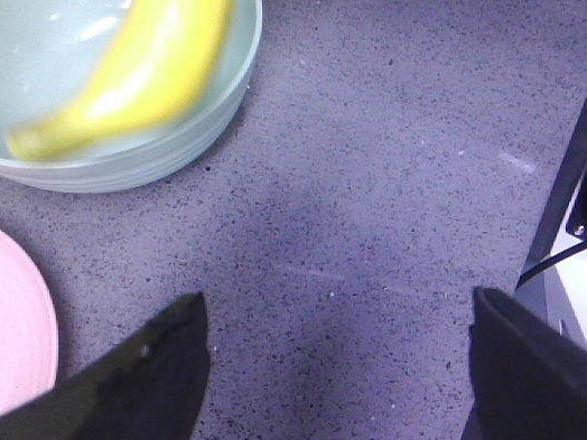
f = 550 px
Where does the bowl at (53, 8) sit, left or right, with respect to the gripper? left
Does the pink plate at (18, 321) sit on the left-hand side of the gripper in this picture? yes
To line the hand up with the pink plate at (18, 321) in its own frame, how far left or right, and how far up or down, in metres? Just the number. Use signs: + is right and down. [-0.174, 0.099]
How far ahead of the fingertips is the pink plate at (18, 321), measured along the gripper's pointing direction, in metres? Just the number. 0.169
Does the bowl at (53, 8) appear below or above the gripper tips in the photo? above
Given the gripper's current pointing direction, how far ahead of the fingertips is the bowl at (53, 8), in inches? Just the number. 11.8
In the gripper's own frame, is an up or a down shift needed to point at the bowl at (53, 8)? up
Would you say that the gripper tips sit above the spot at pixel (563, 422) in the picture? yes
